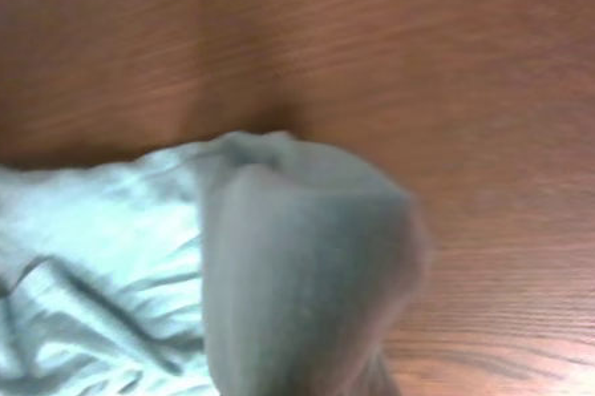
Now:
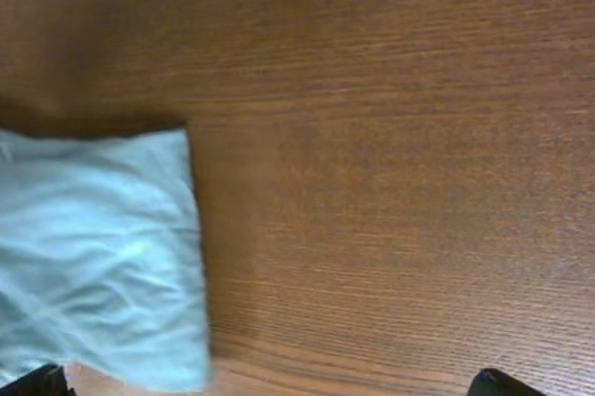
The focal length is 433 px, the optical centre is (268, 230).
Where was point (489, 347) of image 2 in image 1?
[434, 296]
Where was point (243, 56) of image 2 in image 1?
[144, 43]
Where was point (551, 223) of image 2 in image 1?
[471, 156]
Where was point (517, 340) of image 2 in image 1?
[460, 284]
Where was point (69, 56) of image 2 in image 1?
out of view
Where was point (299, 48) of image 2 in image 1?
[195, 24]
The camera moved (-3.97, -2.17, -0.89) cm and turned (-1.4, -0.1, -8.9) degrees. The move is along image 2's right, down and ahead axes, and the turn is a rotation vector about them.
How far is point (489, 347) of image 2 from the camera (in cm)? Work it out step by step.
In image 1: (434, 296)
Lens distortion: small
Corrected for the turn = (434, 296) rotated by (1.4, 0.1, 8.9) degrees = (423, 310)
Parallax in x = 423 − 489 = -66 px
Pixels from centre = 423 − 268 = 155 px
Depth = (focal length × move right − pixels from centre × move ahead) / parallax = (433 × (-3.97) − 155 × (-0.89)) / (-66) = (-1719.01 − (-137.95)) / (-66) = -1581.06 / (-66) = 24.0 cm
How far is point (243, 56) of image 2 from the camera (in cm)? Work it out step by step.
In image 1: (144, 43)
Lens distortion: small
Corrected for the turn = (144, 43) rotated by (1.4, 0.1, 8.9) degrees = (175, 13)
Parallax in x = 175 − 243 = -68 px
Pixels from centre = 175 − 268 = -93 px
Depth = (focal length × move right − pixels from centre × move ahead) / parallax = (433 × (-3.97) − (-93) × (-0.89)) / (-68) = (-1719.01 − 82.77) / (-68) = -1801.78 / (-68) = 26.5 cm
